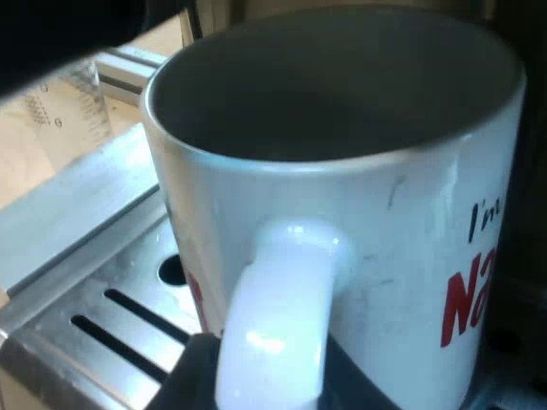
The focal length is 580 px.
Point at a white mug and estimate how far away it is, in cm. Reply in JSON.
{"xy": [331, 145], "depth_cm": 17.2}
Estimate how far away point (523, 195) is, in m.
0.176
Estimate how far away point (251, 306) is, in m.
0.091
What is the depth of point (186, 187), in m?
0.116
